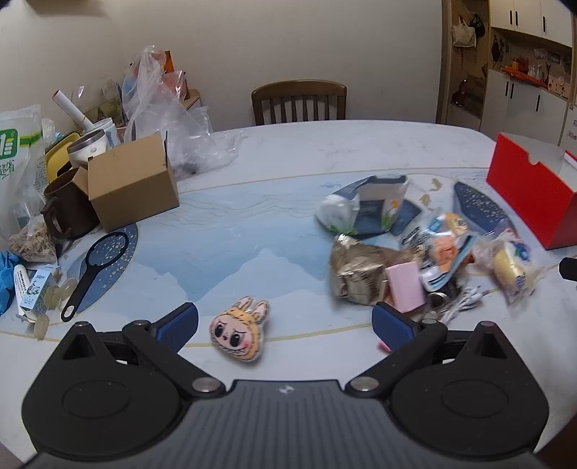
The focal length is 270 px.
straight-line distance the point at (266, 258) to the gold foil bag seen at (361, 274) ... 12.2 cm
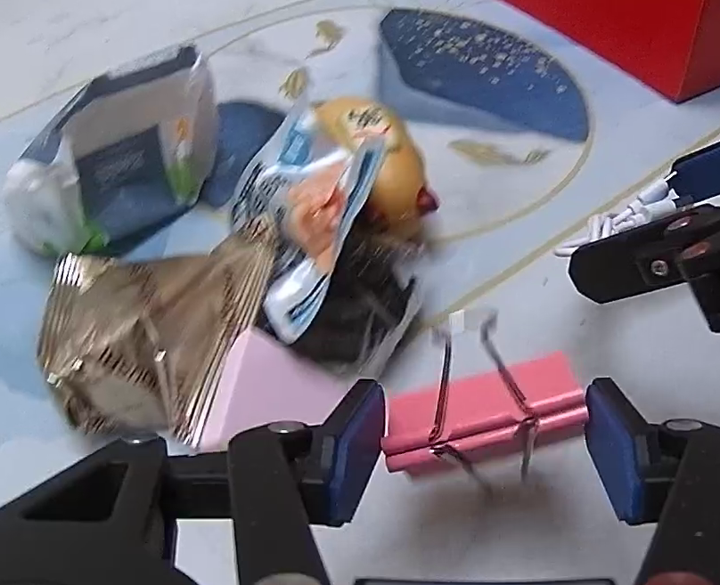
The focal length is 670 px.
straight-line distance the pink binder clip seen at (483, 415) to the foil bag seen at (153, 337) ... 10.8 cm
